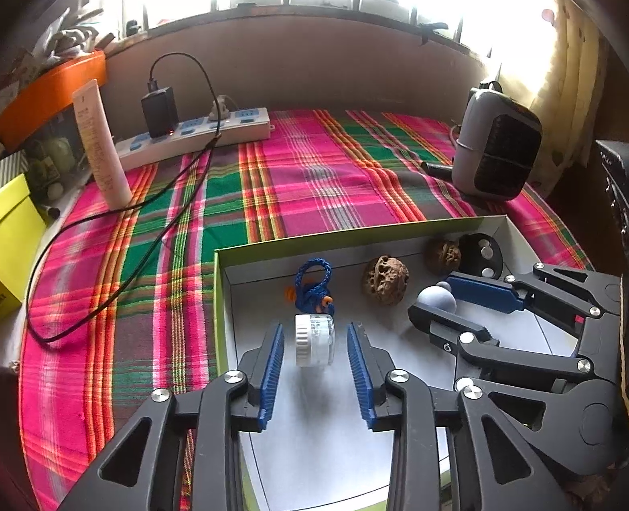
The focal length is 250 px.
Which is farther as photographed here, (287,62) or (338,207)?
(287,62)

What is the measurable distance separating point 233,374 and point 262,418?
0.020 meters

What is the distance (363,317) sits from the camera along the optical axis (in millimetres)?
147

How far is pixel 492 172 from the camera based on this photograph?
0.211m

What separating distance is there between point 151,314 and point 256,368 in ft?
0.350

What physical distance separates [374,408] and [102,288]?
0.208 meters

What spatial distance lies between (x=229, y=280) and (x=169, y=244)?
0.074 metres

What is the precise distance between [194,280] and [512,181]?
345 millimetres

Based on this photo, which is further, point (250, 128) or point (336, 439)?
point (250, 128)

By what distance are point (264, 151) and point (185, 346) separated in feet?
0.767

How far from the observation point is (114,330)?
12.6 centimetres

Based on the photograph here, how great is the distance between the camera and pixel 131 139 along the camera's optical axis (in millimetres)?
274

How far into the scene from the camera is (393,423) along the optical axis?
62 mm

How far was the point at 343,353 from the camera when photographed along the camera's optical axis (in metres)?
0.131

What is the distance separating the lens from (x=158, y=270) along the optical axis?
16.0 centimetres

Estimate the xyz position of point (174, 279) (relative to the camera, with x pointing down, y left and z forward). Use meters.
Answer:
(0.016, 0.100, 0.156)

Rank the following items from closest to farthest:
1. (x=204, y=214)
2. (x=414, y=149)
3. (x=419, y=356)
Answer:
(x=419, y=356) → (x=204, y=214) → (x=414, y=149)

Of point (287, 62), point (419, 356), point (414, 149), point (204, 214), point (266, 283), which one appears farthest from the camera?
point (287, 62)

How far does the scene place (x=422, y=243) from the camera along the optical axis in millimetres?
170

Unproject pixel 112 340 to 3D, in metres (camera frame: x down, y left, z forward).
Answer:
(0.057, 0.141, 0.121)

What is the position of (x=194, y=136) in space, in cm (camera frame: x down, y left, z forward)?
(-15.4, 15.3, 26.5)

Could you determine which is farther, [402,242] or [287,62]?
[287,62]

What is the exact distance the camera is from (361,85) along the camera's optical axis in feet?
1.386
